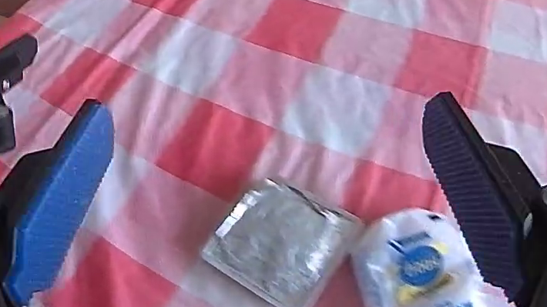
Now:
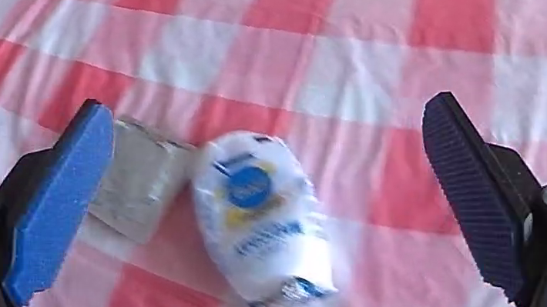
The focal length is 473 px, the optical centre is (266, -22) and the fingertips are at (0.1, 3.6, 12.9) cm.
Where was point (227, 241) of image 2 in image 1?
out of view
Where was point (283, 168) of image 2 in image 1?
[453, 248]
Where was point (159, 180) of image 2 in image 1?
[319, 251]
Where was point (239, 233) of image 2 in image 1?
out of view
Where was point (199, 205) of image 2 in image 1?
[367, 281]
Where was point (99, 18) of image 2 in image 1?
[228, 52]
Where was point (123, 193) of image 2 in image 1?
[275, 261]
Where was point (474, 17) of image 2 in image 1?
out of view
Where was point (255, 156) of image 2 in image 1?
[430, 235]
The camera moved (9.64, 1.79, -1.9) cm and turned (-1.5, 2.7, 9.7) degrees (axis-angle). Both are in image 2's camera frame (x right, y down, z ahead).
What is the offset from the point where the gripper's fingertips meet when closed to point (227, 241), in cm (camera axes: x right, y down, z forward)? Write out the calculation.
Match in image 1: out of view, so can't triangulate
Depth ≈ 19.4 cm
Right of the camera ≈ -1.8 cm
Down from the camera ≈ 12.2 cm
From the fingertips = (right, down, depth) − fingertips = (-1.8, 12.2, 19.4) − (0.1, 3.6, 12.9) = (-1.9, 8.6, 6.5) cm
If I closed now, would that point be between the fingertips? no
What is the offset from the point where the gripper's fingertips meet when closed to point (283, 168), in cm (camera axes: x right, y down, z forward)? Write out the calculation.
Match in image 1: (453, 248)
Lens distortion: too large to triangulate
Depth ≈ 22.1 cm
Right of the camera ≈ 0.8 cm
Down from the camera ≈ 9.5 cm
From the fingertips = (right, down, depth) − fingertips = (0.8, 9.5, 22.1) − (0.1, 3.6, 12.9) = (0.7, 5.9, 9.2) cm
If I closed now, would that point be between the fingertips? no
